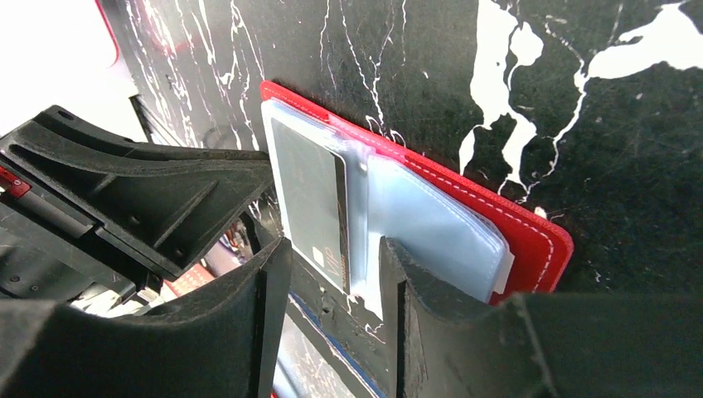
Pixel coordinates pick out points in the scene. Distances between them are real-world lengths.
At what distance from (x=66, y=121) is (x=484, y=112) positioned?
0.21m

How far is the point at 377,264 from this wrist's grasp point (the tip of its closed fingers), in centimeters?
2.3

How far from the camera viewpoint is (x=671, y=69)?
0.207ft

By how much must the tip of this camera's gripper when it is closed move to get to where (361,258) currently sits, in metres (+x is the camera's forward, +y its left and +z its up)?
(0.017, -0.012, -0.008)

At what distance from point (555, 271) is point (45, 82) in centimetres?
67.0

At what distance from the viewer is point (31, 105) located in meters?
0.51

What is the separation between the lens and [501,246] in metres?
0.10

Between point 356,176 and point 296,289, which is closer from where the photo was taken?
point 356,176

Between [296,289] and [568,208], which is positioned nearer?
[568,208]

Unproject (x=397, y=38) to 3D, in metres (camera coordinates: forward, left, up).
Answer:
(0.109, -0.014, 0.050)

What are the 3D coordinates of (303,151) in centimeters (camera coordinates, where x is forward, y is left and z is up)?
(15.8, 2.2, 2.2)

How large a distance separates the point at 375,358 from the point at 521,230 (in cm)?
17.8

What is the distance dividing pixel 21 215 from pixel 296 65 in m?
0.14

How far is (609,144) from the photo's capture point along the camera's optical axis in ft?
0.25

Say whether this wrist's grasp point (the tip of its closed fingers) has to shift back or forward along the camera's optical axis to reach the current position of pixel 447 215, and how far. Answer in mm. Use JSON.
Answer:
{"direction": "back", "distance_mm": 37}

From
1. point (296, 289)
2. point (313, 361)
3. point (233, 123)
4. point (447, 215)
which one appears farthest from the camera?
point (313, 361)

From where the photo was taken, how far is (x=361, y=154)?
136 millimetres

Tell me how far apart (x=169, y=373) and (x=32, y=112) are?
0.65 metres

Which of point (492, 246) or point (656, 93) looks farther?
point (492, 246)

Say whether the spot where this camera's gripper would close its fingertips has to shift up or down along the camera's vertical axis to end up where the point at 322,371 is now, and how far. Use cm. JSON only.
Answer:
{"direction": "down", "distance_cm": 16.2}

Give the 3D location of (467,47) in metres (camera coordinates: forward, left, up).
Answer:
(0.092, -0.030, 0.040)

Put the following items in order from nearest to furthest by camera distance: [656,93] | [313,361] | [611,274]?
[656,93]
[611,274]
[313,361]

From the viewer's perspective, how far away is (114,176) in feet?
0.57

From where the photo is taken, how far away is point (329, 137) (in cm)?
14.4

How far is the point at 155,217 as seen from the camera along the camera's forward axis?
0.641 ft

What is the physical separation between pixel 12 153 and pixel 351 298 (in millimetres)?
180

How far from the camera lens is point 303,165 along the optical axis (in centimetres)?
16.2
